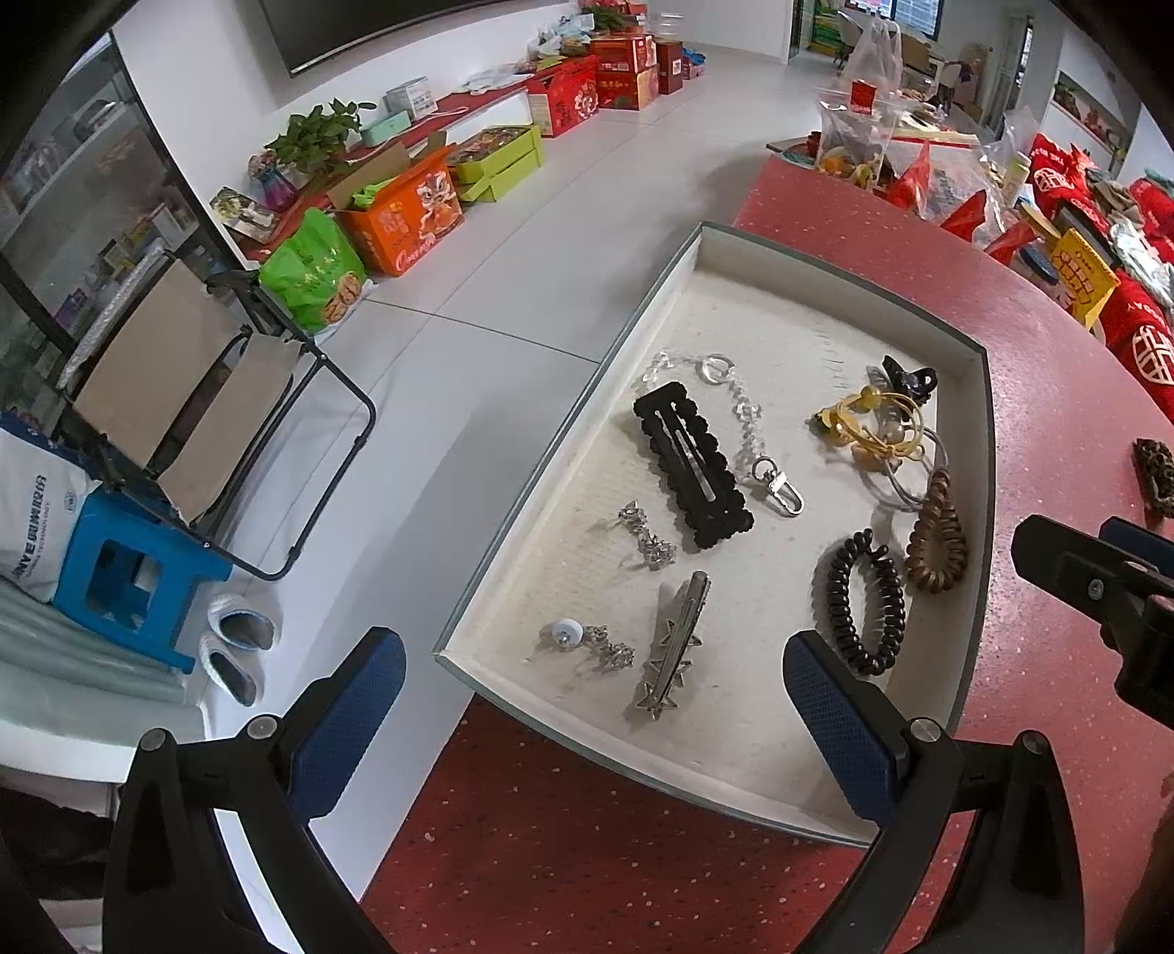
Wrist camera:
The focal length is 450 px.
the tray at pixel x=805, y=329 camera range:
24.2 cm
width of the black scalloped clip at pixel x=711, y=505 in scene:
2.7 cm
